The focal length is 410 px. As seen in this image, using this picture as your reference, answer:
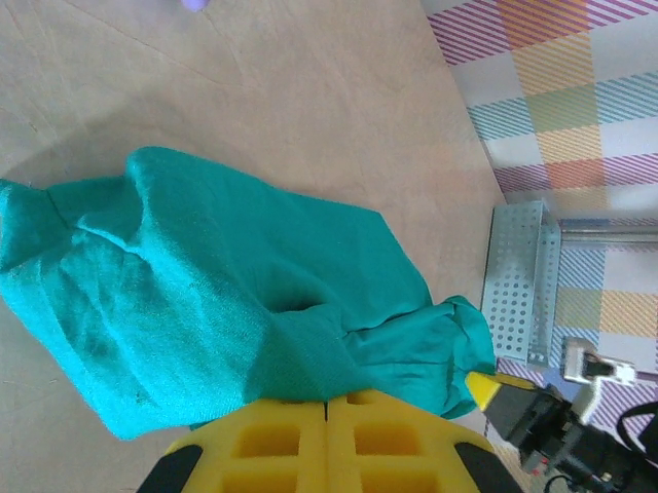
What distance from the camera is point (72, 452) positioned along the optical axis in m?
0.21

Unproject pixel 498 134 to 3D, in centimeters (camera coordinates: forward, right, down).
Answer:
(68.1, 29.7, -19.3)

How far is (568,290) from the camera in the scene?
860 millimetres

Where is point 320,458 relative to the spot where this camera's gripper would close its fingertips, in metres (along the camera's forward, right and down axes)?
(-0.033, -0.001, -0.004)

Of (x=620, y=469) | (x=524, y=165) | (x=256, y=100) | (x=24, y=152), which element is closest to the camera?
(x=24, y=152)

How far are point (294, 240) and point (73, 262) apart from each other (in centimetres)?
16.2

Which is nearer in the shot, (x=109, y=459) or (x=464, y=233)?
(x=109, y=459)

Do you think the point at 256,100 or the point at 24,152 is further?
the point at 256,100

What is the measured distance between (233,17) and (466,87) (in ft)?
1.45

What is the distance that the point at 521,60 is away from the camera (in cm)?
53.6

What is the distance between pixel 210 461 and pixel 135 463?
218 millimetres

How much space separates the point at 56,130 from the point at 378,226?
0.28 m

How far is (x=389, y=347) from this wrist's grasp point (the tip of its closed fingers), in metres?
0.30

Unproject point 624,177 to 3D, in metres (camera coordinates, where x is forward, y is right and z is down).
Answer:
(0.690, 0.521, -0.122)

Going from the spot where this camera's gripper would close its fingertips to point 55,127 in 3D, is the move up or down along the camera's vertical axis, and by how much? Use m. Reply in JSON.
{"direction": "up", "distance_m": 0.094}

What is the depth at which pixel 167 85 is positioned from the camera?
9.42 inches

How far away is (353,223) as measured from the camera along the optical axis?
0.37 metres

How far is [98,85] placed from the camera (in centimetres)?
20.9

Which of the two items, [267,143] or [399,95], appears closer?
[267,143]

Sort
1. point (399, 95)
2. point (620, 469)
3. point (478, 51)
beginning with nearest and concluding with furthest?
point (620, 469) → point (399, 95) → point (478, 51)

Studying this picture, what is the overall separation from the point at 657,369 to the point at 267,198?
821 mm

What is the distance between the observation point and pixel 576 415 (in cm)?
38.1

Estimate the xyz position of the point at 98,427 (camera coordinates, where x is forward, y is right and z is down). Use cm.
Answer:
(21.5, -12.1, 9.7)

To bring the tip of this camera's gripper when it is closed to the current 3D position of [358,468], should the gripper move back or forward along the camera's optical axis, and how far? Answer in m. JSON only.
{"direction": "back", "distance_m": 0.036}

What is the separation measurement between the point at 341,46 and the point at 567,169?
0.54 m

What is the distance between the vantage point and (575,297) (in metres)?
0.85

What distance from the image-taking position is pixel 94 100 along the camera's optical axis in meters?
0.21
